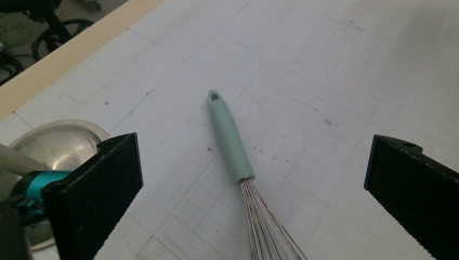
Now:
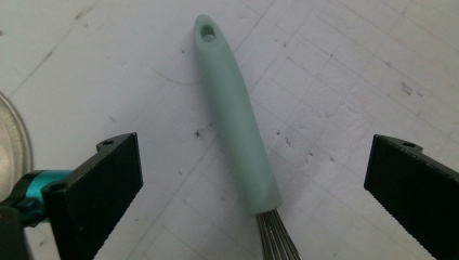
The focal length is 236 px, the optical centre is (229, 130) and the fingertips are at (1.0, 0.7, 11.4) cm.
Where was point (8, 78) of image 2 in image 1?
[108, 124]
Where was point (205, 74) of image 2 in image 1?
[213, 116]
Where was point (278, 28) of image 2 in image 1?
[253, 95]
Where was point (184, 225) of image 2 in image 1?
[200, 199]
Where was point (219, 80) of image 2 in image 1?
[220, 118]
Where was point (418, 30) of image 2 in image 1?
[331, 93]
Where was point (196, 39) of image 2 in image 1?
[208, 101]
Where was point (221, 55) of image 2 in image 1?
[221, 106]
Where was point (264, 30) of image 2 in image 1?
[245, 96]
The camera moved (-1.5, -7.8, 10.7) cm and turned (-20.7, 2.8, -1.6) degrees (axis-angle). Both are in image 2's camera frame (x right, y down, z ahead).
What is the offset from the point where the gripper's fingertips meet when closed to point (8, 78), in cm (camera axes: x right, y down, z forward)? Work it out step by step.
Match in image 1: (108, 124)
Lens distortion: small
Corrected for the turn = (108, 124) rotated by (20.7, -2.8, 1.6) degrees = (84, 28)
Parallax in x = 84 - 8 = 76 px
Pixels from centre = 84 - 229 = -145 px
Depth = (focal length · move right - pixels from centre · move ahead) / parallax = (236 · (-1.5) - (-145) · 10.7) / 76 = (-354 - (-1551.5)) / 76 = 1197.5 / 76 = 15.8 cm
Right of the camera ≈ -15.0 cm
Down from the camera ≈ -3.5 cm
Offset = (right, down, depth) - fingertips = (-15.0, -3.5, 15.8) - (1.0, 0.7, 11.4) = (-16.0, -4.2, 4.4) cm
Is that point where the fingertips would close? no
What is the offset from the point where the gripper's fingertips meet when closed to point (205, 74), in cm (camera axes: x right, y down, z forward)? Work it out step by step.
Match in image 1: (213, 116)
Lens distortion: small
Corrected for the turn = (213, 116) rotated by (20.7, -2.8, 1.6) degrees = (201, 23)
Parallax in y = 23 - 74 = -51 px
Pixels from centre = 23 - 130 = -107 px
Depth = (focal length · move down - pixels from centre · move ahead) / parallax = (236 · (-7.8) - (-107) · 10.7) / (-51) = (-1840.8 - (-1144.9)) / (-51) = -695.9 / (-51) = 13.6 cm
Right of the camera = (x - centre x) · depth / focal length = (205 - 229) · 13.6 / 236 = -1.4 cm
Down from the camera = (y - centre y) · depth / focal length = (74 - 130) · 13.6 / 236 = -3.2 cm
Offset = (right, down, depth) - fingertips = (-1.4, -3.2, 13.6) - (1.0, 0.7, 11.4) = (-2.4, -3.9, 2.2) cm
Is that point where the fingertips would close? no
